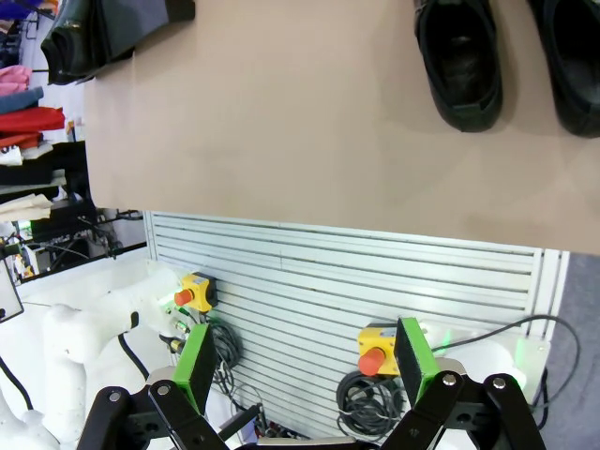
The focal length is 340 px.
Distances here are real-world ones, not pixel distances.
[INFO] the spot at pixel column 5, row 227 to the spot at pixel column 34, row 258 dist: 0.41 m.
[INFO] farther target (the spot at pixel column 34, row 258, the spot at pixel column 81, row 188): The spot at pixel column 81, row 188.
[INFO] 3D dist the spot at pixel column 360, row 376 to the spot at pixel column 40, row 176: 1.83 m.
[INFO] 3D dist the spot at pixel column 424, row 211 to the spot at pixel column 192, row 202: 0.41 m.
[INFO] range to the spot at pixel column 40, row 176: 1.45 m.
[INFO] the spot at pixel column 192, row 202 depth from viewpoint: 0.61 m.
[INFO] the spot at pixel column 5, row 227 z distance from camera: 2.17 m.
